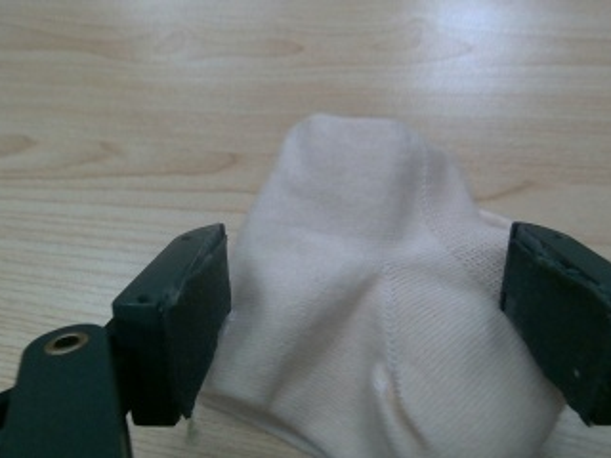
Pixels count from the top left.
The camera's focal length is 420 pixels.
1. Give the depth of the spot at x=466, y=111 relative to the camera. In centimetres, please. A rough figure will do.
Close to 15 centimetres.
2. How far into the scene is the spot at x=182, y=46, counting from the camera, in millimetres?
Somewhere near 185 millimetres.
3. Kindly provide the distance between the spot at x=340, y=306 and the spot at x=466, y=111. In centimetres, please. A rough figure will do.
~10 centimetres
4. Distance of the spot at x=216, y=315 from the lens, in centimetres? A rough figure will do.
Roughly 9 centimetres.
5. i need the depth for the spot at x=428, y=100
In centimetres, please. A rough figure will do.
It's 15 centimetres away.
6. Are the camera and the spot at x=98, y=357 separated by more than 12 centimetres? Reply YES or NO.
NO
